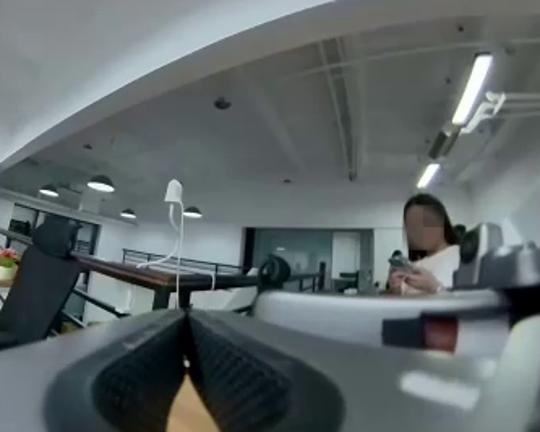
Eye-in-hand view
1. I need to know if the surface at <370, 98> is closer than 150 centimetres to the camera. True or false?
false
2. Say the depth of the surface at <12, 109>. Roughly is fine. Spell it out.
two hundred forty-five centimetres
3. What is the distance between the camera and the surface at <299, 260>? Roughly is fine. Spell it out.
five hundred ninety-one centimetres
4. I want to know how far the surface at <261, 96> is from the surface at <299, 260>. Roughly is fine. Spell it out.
three hundred eighty-one centimetres
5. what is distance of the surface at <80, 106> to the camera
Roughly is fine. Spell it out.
one hundred forty-six centimetres
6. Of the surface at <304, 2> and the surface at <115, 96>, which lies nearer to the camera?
the surface at <304, 2>
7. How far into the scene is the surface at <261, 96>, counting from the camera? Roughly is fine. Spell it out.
three hundred thirty-two centimetres
